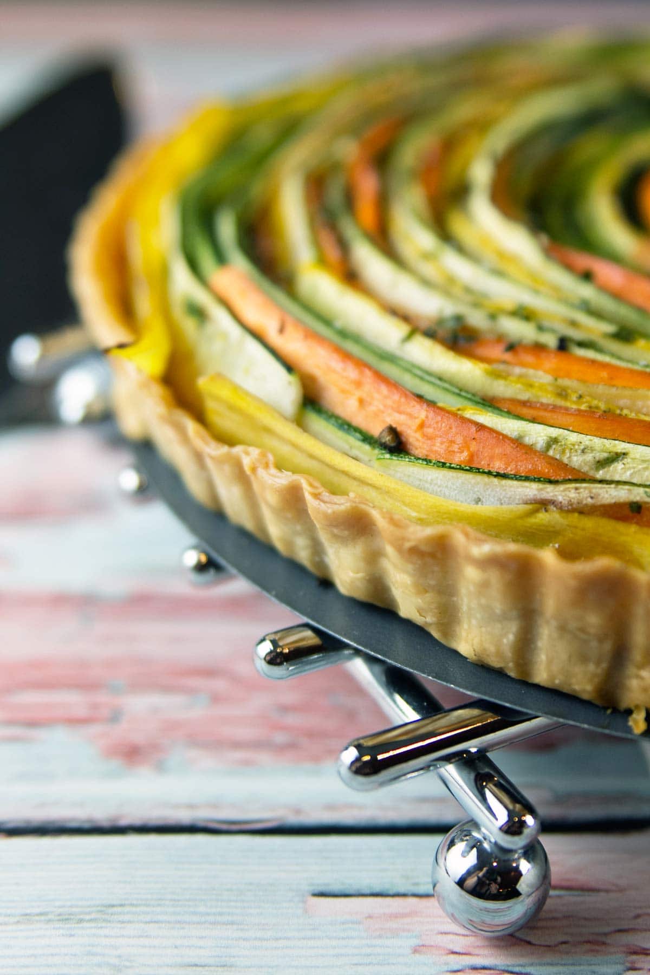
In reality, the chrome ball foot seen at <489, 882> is 1.9 centimeters wide.
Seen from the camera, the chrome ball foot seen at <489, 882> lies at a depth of 22.9 centimeters.
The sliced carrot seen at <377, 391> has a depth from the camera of 26.3 centimeters.
